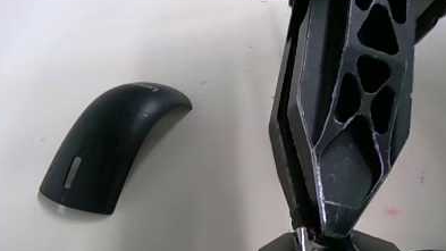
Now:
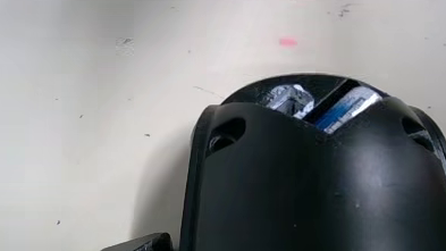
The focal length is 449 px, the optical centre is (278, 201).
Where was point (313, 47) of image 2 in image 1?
[410, 212]
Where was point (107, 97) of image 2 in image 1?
out of view
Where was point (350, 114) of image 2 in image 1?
out of view
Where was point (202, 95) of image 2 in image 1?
out of view
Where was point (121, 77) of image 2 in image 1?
out of view
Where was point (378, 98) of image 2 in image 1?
out of view
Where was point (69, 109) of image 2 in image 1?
out of view
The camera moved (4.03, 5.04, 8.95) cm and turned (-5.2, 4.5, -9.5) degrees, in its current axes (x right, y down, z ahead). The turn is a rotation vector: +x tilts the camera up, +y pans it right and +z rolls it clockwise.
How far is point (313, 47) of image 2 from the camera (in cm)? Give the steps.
Same point in image 1: (410, 212)
Lens distortion: small
Corrected for the turn = (410, 212) rotated by (5.2, -4.5, 9.5) degrees = (372, 190)
Shift in y = 190 − 47 = 143 px
Pixels from centre = 190 − 201 = -11 px
Depth = (focal length × move down − pixels from centre × move ahead) / shift = (449 × 5.04 − (-11) × 8.95) / 143 = (2262.96 − (-98.45)) / 143 = 2361.41 / 143 = 16.5 cm
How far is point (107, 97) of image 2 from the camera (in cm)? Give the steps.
Same point in image 1: out of view, so can't triangulate
Estimated depth ≈ 14.4 cm
